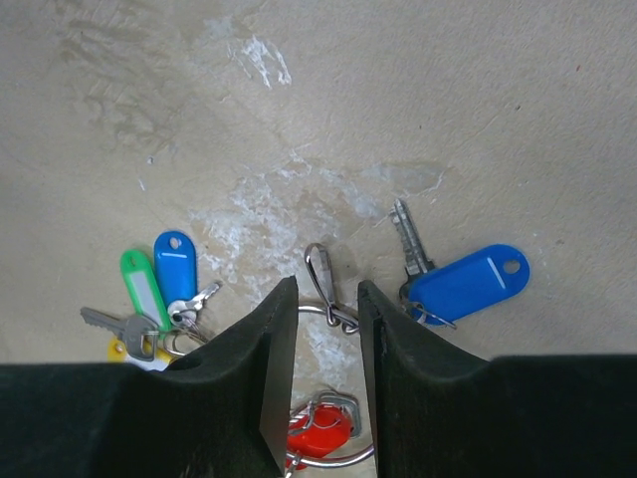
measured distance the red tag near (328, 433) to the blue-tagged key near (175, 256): 11.4 centimeters
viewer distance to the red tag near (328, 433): 19.0 centimeters
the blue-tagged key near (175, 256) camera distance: 19.1 centimeters
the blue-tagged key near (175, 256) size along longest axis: 3.5 centimeters
